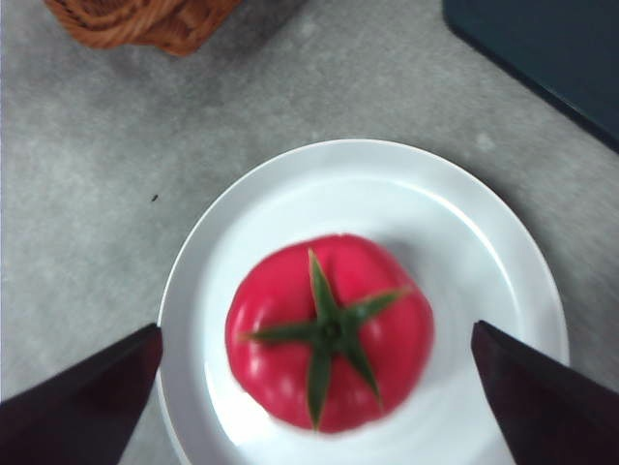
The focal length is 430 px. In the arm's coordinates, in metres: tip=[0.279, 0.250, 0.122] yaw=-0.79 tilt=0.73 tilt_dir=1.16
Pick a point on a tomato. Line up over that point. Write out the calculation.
Tomato: at (329, 334)
Spot straight below the gripper: (346, 342)
Error right in the picture: about -0.006 m
Error up in the picture: about 0.003 m
Picture right, in the arm's axes = (cos(yaw), sin(yaw)) = (cos(-0.79), sin(-0.79)) = (0.704, -0.710)
Picture up, in the arm's axes = (-sin(yaw), cos(yaw)) = (0.710, 0.704)
Move = error right * picture right + error up * picture up = -0.006 * (0.704, -0.710) + 0.003 * (0.710, 0.704) = (-0.002, 0.006) m
Goal = tip + move = (0.279, 0.250) + (-0.002, 0.006) = (0.277, 0.256) m
Length of the move = sqrt((-0.002)^2 + 0.006^2) = 0.006 m
Lined up before the move (within 0.02 m)? 0.006 < 0.02, so yes
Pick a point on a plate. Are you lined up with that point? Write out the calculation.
Plate: at (464, 252)
Spot straight below the gripper: (346, 342)
Error right in the picture: about 0.043 m
Error up in the picture: about 0.043 m
Picture right, in the arm's axes = (cos(yaw), sin(yaw)) = (cos(-0.79), sin(-0.79)) = (0.704, -0.710)
Picture up, in the arm's axes = (-sin(yaw), cos(yaw)) = (0.710, 0.704)
Move = error right * picture right + error up * picture up = 0.043 * (0.704, -0.710) + 0.043 * (0.710, 0.704) = (0.061, 0.000) m
Goal = tip + move = (0.279, 0.250) + (0.061, 0.000) = (0.340, 0.250) m
Length of the move = sqrt(0.061^2 + 0.000^2) = 0.061 m
Lined up (within 0.02 m)? 0.061 >= 0.02, so no
